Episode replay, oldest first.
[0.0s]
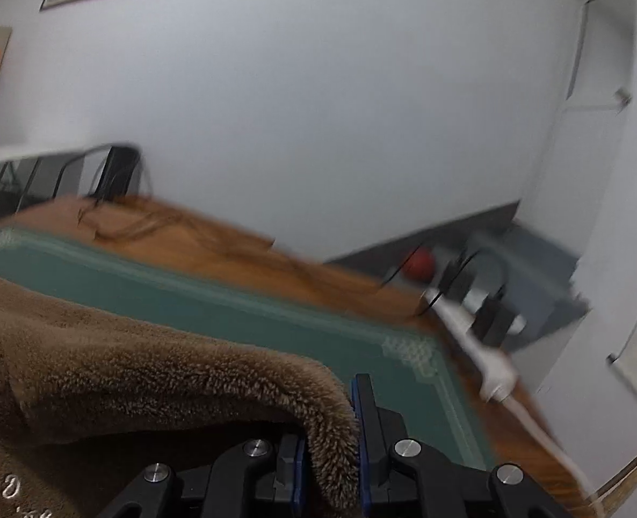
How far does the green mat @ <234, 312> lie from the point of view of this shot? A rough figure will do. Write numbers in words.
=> Three hundred seventy-five millimetres
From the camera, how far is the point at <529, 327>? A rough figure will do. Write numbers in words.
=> One thousand one hundred thirty-two millimetres
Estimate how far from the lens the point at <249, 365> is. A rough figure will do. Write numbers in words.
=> Seventy-eight millimetres
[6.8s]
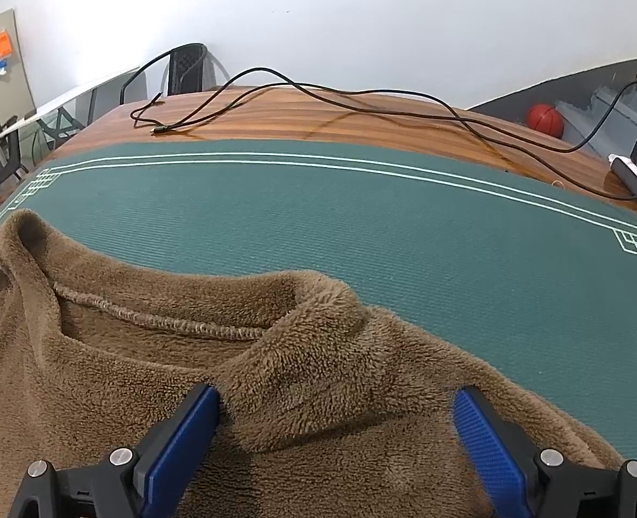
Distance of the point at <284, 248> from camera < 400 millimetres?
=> Yes
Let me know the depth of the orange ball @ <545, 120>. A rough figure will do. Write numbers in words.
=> One thousand two hundred seven millimetres
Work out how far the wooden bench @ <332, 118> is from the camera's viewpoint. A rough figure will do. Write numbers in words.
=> Three hundred thirty-seven millimetres
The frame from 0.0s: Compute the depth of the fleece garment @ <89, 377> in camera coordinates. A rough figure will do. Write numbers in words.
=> Sixty-five millimetres
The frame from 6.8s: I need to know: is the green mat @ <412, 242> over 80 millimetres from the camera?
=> Yes
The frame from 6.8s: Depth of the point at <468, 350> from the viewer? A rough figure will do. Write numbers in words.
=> One hundred thirty-one millimetres
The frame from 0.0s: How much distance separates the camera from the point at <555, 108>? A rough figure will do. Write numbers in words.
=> One thousand six hundred thirty millimetres
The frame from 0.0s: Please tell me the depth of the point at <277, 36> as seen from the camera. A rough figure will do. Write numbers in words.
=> One thousand five hundred eighty-four millimetres
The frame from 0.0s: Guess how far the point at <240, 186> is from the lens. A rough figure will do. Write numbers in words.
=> One thousand eight hundred seventy-two millimetres
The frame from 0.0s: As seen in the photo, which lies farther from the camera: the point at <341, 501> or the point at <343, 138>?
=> The point at <343, 138>
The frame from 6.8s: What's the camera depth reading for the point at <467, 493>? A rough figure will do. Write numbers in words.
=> Seventy-six millimetres
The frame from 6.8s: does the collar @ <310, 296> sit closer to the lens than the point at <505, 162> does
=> Yes
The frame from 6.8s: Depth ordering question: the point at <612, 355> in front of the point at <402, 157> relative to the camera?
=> Yes
